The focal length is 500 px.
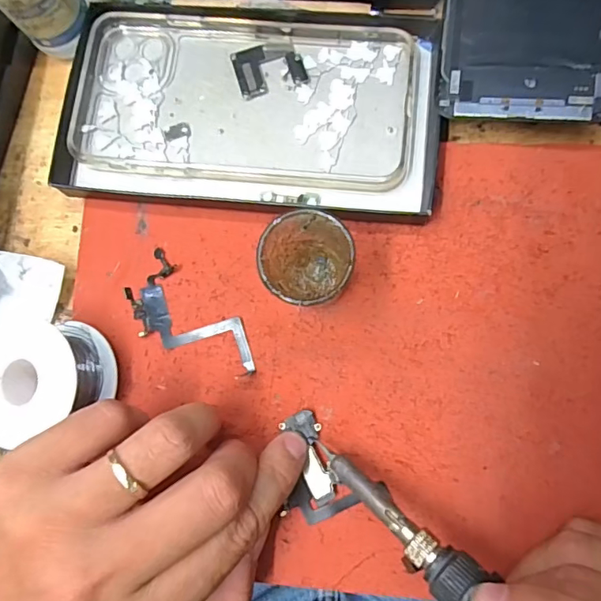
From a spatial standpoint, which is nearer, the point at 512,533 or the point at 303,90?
the point at 512,533

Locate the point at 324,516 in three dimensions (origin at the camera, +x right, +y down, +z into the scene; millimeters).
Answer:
(11, 95, 224)

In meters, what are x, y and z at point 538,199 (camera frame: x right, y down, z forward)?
(0.110, -0.047, 0.229)

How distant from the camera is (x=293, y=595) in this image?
15.26 inches

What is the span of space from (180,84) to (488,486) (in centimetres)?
23.8

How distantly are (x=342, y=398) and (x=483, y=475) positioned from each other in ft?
0.228

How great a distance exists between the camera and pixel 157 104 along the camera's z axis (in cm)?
25.1

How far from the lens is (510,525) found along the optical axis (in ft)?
0.700

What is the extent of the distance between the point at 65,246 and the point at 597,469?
268 millimetres

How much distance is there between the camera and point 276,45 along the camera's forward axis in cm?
25.0

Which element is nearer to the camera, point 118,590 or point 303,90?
point 118,590

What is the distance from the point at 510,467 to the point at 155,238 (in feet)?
0.632

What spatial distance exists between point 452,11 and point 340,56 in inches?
2.16

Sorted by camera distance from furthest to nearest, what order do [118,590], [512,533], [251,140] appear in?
[251,140], [512,533], [118,590]

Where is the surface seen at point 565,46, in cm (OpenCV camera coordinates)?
(11.6, -11.1, 21.6)

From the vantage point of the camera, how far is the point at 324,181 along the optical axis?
0.782 ft

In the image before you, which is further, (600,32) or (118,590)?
(600,32)

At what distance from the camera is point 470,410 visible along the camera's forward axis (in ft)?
0.730

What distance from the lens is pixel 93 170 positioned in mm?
250

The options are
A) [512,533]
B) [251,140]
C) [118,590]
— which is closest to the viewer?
[118,590]

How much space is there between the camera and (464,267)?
0.752ft

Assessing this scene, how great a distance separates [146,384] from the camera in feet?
0.783

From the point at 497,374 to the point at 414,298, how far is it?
0.163 ft
